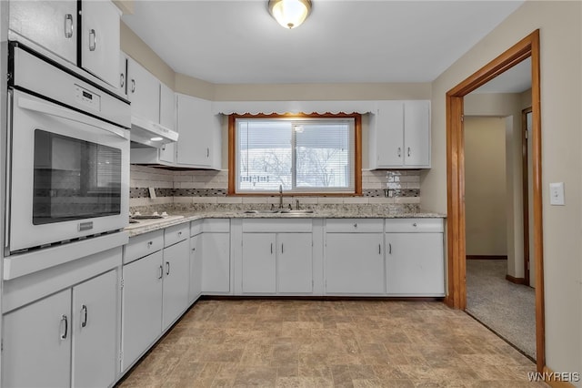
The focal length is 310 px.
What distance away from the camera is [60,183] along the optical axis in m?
1.24

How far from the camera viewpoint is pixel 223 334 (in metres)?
2.47

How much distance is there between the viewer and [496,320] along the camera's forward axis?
2.75m

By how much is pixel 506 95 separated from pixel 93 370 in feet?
15.7

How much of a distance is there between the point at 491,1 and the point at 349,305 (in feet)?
8.88

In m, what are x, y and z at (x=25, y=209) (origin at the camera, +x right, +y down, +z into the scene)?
(-0.91, 0.05, 1.08)

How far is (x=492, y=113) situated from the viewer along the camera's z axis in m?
3.89

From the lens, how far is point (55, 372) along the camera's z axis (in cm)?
126

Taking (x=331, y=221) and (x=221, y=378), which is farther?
(x=331, y=221)

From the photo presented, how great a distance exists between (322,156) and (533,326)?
259 centimetres

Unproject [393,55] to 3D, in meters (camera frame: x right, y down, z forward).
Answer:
(0.95, -1.28, 2.92)

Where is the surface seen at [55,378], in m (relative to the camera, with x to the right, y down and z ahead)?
(-0.95, 0.74, 1.27)

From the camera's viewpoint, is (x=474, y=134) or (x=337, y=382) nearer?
(x=337, y=382)

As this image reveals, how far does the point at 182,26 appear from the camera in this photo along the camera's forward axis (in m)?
2.43

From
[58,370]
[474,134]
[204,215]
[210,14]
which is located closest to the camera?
[58,370]

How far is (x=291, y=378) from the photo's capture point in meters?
1.89

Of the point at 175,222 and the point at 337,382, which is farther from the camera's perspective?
the point at 175,222

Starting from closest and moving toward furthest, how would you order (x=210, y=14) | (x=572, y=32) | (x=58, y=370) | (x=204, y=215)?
(x=58, y=370)
(x=572, y=32)
(x=210, y=14)
(x=204, y=215)

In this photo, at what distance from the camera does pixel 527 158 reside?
378 cm

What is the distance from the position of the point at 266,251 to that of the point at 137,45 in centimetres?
218

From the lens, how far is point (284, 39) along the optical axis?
261 centimetres

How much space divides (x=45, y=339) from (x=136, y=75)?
2036 millimetres

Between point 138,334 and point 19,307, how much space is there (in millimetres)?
982
